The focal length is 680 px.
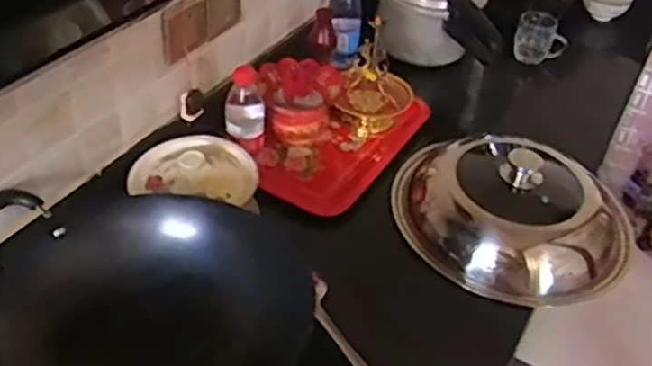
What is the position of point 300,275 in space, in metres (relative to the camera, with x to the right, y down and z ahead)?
(-0.030, 0.102, 0.772)

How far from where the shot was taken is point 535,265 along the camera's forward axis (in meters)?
1.020

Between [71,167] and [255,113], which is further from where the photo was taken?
[255,113]

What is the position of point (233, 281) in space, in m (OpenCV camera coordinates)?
(-0.100, 0.104, 0.740)

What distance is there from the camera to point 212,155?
991 mm

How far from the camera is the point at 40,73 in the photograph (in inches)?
30.89

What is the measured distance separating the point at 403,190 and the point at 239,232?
1.301 ft

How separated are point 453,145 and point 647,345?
130.0cm

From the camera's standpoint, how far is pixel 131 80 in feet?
3.066

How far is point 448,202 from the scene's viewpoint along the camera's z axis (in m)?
1.052

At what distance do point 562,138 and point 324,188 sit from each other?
2.161ft

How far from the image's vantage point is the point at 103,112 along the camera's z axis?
910 millimetres

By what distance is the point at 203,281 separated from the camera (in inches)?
28.84

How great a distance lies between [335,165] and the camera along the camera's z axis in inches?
45.94

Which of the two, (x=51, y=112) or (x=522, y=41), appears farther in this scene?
(x=522, y=41)

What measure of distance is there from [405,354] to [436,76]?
0.995 meters

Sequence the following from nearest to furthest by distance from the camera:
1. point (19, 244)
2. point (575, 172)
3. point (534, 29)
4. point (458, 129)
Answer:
point (19, 244) < point (575, 172) < point (534, 29) < point (458, 129)

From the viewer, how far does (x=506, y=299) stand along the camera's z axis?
38.38 inches

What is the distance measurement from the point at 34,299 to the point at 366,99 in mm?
693

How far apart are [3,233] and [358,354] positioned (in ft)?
1.469

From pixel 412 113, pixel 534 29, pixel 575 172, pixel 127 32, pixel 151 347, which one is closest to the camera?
pixel 151 347

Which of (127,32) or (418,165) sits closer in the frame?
(127,32)

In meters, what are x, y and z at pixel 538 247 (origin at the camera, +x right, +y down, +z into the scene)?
(0.306, 0.092, 1.009)
